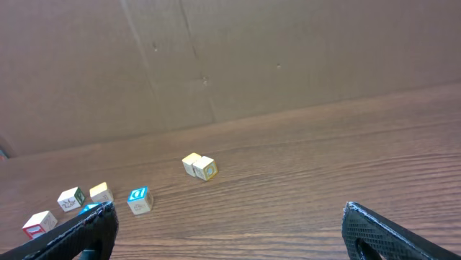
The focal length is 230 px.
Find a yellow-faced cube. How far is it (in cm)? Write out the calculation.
Location: (205, 168)
Endpoints: (196, 174), (215, 161)
Apparent size = sqrt((215 - 196)^2 + (174 - 161)^2) = 23 px
Actual size: about 4.3 cm
Depth = focal length * actual size / apparent size = 230 * 4.3 / 23 = 43.0 cm
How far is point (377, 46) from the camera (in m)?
0.513
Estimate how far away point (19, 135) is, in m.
0.808
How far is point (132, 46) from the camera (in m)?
0.595
